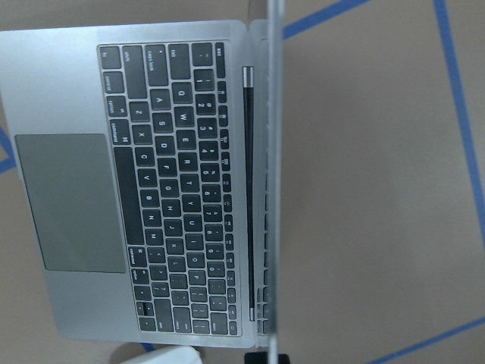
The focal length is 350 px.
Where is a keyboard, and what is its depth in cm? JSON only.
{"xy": [165, 89], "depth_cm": 25.6}
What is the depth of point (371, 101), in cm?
32.4
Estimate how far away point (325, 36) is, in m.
0.303
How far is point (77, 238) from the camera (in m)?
0.308
